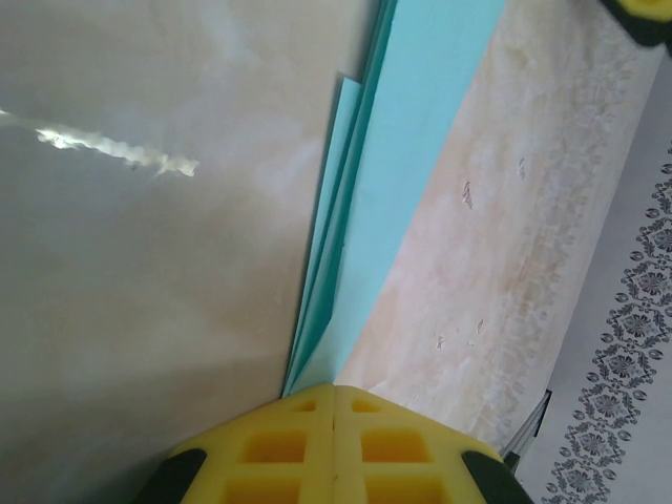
The spot at [392, 225] lies at roughly 9.3cm from the camera.
From where the picture was taken, the spot at [671, 362] is about 52.7cm away.
The depth at the spot at [212, 386] is 6.8cm.
Of the spot at [158, 218] and the spot at [513, 119], nearest the camera position is the spot at [158, 218].
From where the picture was taken, the spot at [327, 171] is about 7.3cm away.
As the crow flies, the spot at [212, 386] to the spot at [158, 218] is 3.1cm.
